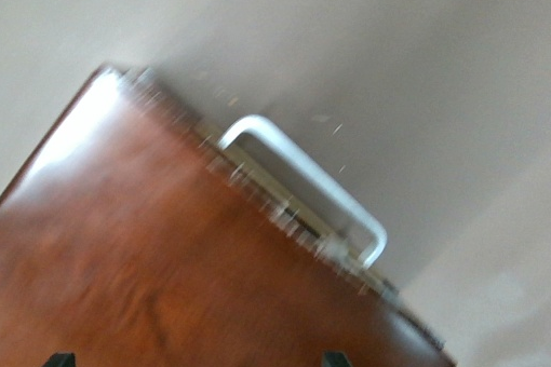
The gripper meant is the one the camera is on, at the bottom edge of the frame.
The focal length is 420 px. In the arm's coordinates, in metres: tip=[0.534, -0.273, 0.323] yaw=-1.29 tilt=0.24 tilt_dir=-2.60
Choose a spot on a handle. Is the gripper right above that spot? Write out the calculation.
Handle: pixel (310, 177)
Going straight down, the gripper lands at: (198, 241)
Gap right in the picture ≈ 0.130 m
Gap up in the picture ≈ -0.017 m, ignoring height (the point only appears above the landing spot because of the viewpoint)
Picture right, in the arm's axes = (cos(yaw), sin(yaw)) = (cos(-1.29), sin(-1.29)) = (0.277, -0.961)
Picture up, in the arm's axes = (-sin(yaw), cos(yaw)) = (0.961, 0.277)
Move = gap right × picture right + gap up × picture up = 0.130 × (0.277, -0.961) + (-0.017) × (0.961, 0.277) = (0.020, -0.130) m
Target = tip + move = (0.534, -0.273) + (0.020, -0.130) = (0.554, -0.403) m
Distance to move = √(0.020² + (-0.130)²) = 0.132 m
Lined up (within 0.02 m)? 0.132 ≥ 0.02, so no
